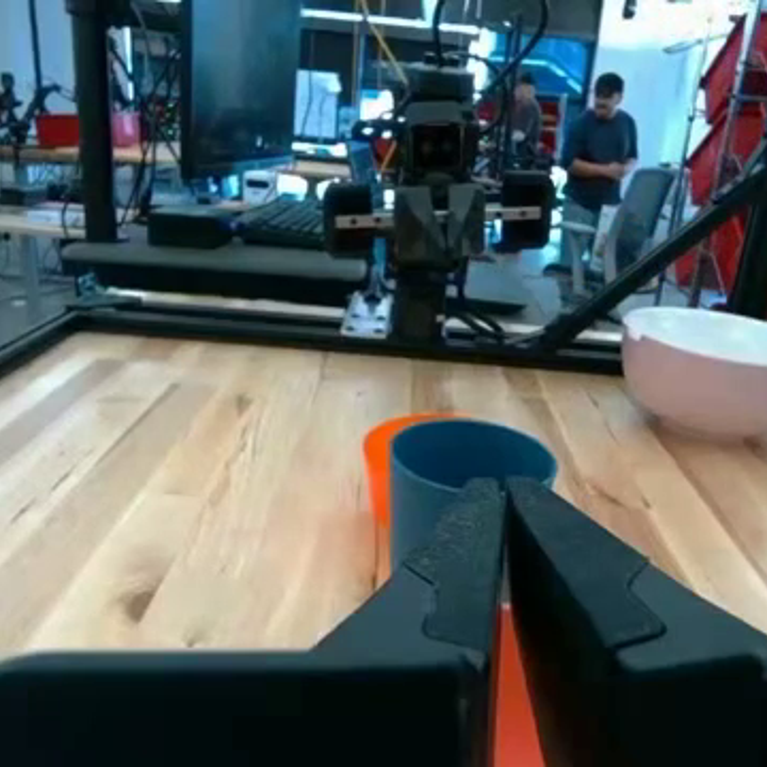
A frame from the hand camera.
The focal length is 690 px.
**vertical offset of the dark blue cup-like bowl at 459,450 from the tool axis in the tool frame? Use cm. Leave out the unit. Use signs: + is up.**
-9.6

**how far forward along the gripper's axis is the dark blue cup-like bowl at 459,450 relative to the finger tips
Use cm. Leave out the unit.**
23.1

